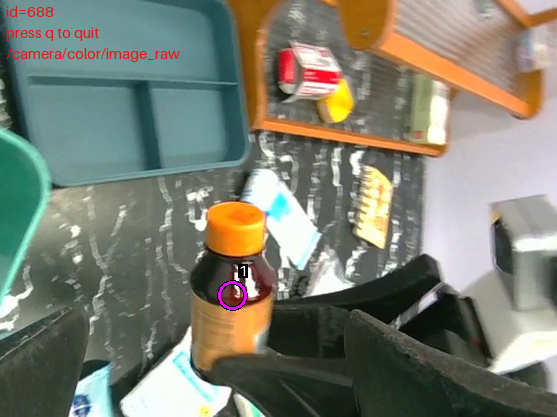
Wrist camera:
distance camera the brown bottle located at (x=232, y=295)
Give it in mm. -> 214
